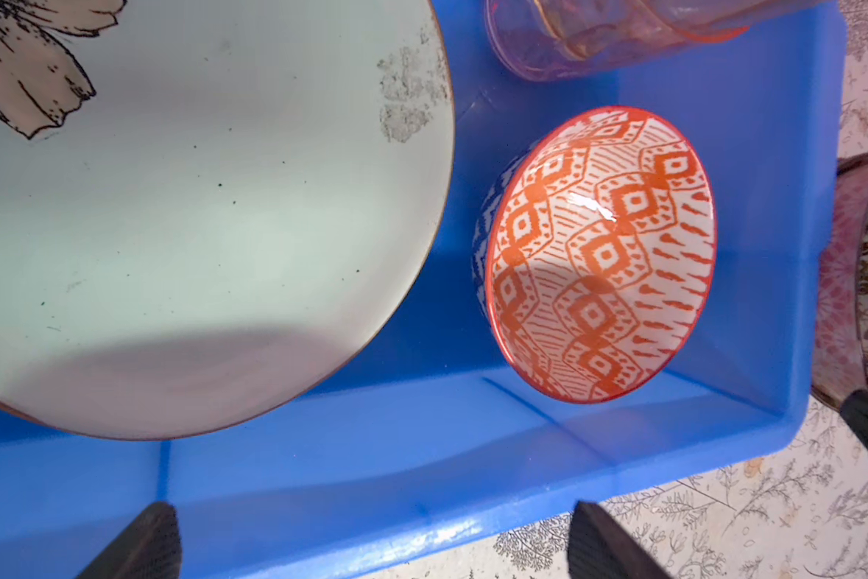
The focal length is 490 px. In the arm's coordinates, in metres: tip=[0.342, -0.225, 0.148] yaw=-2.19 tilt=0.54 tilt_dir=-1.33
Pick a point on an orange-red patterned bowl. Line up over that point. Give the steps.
Orange-red patterned bowl: pixel (595, 233)
Where the gripper would land: (277, 379)
Gap right in the picture ~ 0.167 m
Gap up in the picture ~ 0.047 m
Picture right, in the arm's axes = (cos(yaw), sin(yaw)) = (cos(-2.19), sin(-2.19)) = (-0.580, -0.814)
Picture up, in the arm's axes = (-sin(yaw), cos(yaw)) = (0.814, -0.580)
Move = gap right * picture right + gap up * picture up = 0.167 * (-0.580, -0.814) + 0.047 * (0.814, -0.580) = (-0.059, -0.163) m
Target = tip + move = (0.342, -0.225) + (-0.059, -0.163) = (0.283, -0.388) m
Distance to move = sqrt((-0.059)**2 + (-0.163)**2) = 0.173 m
Lined up before moving (within 0.02 m)? 0.173 >= 0.02, so no
